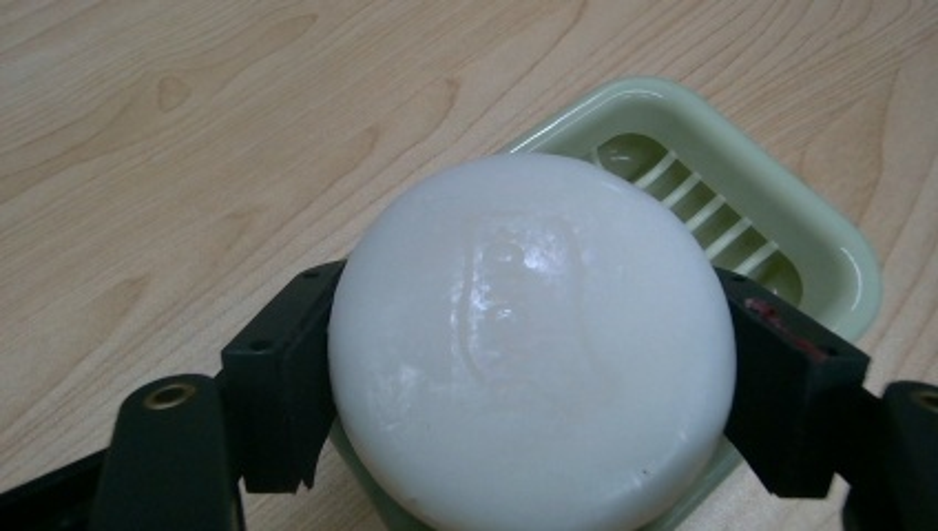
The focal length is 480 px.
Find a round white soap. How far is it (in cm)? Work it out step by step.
Pixel: (532, 359)
Opposite edges: (330, 341), (731, 341)
Size in pixels = 731 − 330 = 401 px
Physical size ≈ 6.1 cm
Distance from the camera = focal length × physical size / size in pixels = 480 × 6.1 / 401 = 7.3 cm
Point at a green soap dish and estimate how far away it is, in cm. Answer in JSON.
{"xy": [642, 127], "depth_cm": 13.1}
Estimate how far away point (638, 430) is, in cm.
6.5
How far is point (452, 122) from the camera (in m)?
0.16
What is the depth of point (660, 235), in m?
0.08
